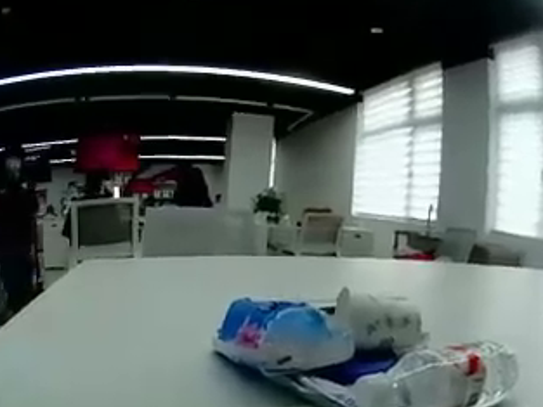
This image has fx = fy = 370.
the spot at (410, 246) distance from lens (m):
3.20
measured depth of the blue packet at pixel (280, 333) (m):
0.30
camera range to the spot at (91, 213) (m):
2.62
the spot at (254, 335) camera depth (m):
0.30
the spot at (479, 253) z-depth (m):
2.34
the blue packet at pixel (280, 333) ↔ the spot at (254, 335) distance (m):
0.02
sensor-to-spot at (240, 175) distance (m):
5.98
